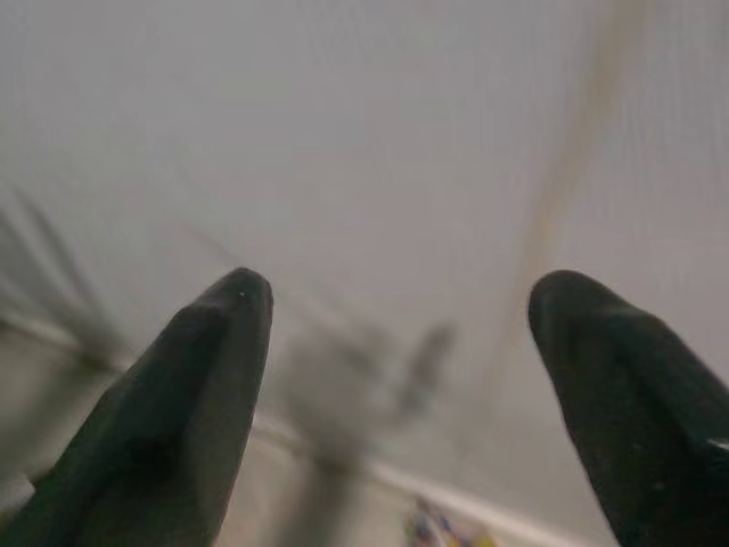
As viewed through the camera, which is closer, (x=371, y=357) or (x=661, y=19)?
(x=661, y=19)

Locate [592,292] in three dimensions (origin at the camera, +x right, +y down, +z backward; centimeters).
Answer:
(4.3, 0.5, -8.7)

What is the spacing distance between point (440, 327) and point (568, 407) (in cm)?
13.5

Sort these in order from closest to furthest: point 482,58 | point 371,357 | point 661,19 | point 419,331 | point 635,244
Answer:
point 661,19
point 482,58
point 635,244
point 419,331
point 371,357

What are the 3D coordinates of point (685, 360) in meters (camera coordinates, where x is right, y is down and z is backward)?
(0.046, 0.013, -0.067)

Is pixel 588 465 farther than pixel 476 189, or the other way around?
pixel 476 189

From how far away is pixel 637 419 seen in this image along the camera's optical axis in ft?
0.211

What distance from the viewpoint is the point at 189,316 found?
7.5 centimetres

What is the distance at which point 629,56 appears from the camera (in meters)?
0.105

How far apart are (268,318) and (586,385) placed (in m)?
0.063

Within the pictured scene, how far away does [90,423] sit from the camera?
0.198 feet

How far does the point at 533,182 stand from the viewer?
0.140 m

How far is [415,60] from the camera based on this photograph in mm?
127

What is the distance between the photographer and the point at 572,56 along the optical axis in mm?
109

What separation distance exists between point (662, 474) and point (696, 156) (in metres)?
0.090

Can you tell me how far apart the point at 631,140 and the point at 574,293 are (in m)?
0.056

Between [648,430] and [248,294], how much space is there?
0.220 feet

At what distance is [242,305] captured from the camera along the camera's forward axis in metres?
0.080

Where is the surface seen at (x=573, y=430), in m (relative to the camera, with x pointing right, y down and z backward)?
(0.039, 0.031, -0.087)

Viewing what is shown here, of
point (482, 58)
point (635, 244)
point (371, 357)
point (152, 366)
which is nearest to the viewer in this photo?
point (152, 366)

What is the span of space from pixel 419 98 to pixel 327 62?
30 mm

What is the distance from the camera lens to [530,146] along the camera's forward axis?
0.431 ft

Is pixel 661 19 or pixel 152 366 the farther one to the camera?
pixel 661 19
